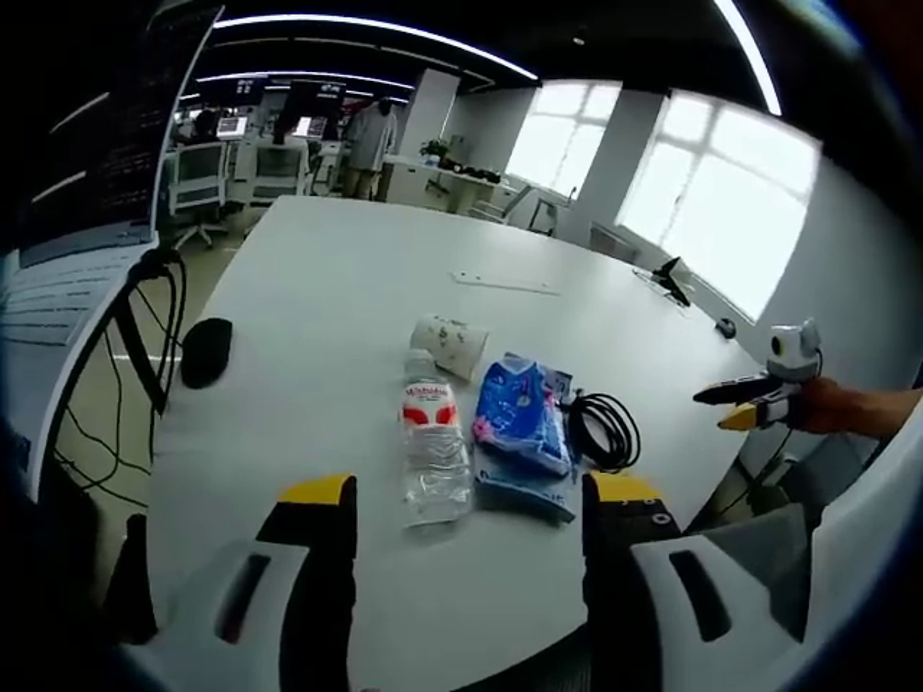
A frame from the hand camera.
Judging by the image, how wide do you think the paper cup is?
roughly 0.057 metres
How far off is the paper cup from whoever took this picture?
About 0.342 metres.
What's the biggest dimension of the paper cup?
It's 0.083 metres long.
